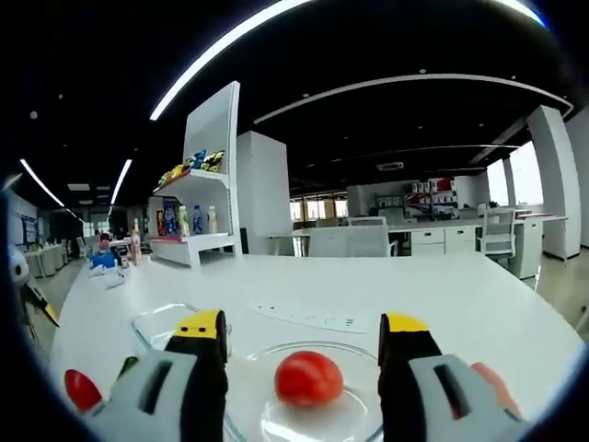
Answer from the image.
Tell me the distance between the point at <383, 309> and the point at <217, 322>. Give it in centimetres. Leave out the unit.
=> 39.1
What's the z-distance of the point at <432, 308> from the camera? Give it in centimetres. Leave out the unit.
=> 32.3
From this vantage point, how far off is the point at <447, 169>? Give it in centimetres. Leave out the unit.
=> 496.4
